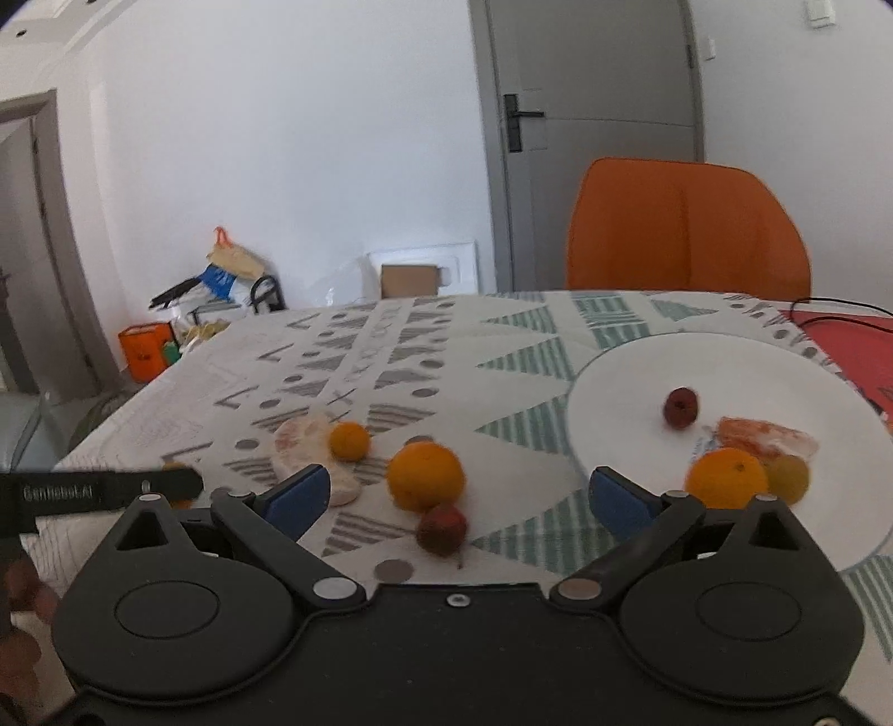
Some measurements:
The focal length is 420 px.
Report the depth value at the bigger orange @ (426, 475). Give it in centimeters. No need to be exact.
19

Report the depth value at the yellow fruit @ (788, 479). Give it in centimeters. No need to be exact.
15

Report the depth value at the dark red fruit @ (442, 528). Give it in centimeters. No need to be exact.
17

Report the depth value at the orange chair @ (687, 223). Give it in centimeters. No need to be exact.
63

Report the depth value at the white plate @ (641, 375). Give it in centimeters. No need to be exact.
25

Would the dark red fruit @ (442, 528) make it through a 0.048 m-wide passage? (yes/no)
yes

